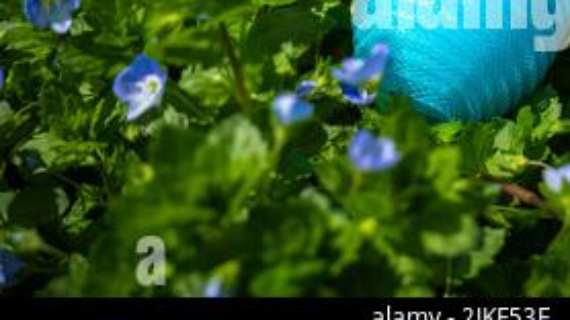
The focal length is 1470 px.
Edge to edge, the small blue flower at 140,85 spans 1.0 cm.
